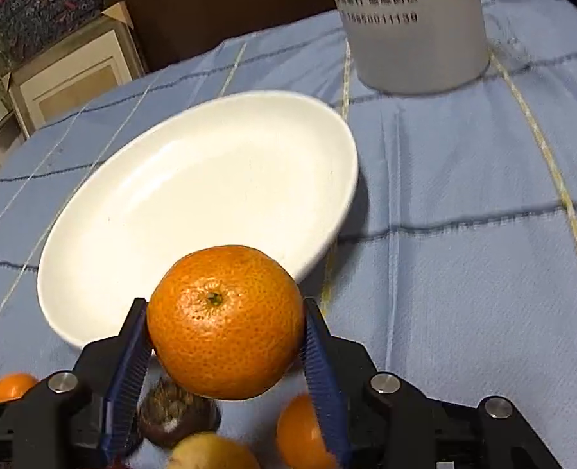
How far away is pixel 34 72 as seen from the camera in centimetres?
114.7

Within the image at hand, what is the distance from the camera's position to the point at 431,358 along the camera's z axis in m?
0.179

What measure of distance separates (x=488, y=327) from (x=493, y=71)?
0.836ft

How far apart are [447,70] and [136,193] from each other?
0.302 meters

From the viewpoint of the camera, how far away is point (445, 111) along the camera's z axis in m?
0.298

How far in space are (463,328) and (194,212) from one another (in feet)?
0.709

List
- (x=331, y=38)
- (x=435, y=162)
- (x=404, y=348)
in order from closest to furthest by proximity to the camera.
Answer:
1. (x=404, y=348)
2. (x=435, y=162)
3. (x=331, y=38)

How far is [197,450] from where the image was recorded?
151 mm

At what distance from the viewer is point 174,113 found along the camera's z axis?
18.32 inches

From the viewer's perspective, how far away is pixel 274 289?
4.23 inches

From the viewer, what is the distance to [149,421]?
0.575ft

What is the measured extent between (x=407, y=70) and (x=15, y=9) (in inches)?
61.79

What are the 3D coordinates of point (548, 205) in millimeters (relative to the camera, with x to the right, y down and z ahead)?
(163, -14, 206)

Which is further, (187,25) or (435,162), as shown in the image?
(187,25)

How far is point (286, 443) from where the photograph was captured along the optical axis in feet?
0.483

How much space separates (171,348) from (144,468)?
5.16 inches

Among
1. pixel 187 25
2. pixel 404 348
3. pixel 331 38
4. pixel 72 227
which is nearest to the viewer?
pixel 404 348

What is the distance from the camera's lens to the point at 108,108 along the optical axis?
57.3 cm

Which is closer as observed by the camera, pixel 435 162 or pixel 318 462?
pixel 318 462

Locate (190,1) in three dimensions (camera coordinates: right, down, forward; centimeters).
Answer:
(-27.1, -69.1, 100.0)

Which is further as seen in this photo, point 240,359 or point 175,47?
point 175,47

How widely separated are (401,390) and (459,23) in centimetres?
30.8

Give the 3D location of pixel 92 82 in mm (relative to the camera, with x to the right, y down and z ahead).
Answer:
(-654, -517, 1151)
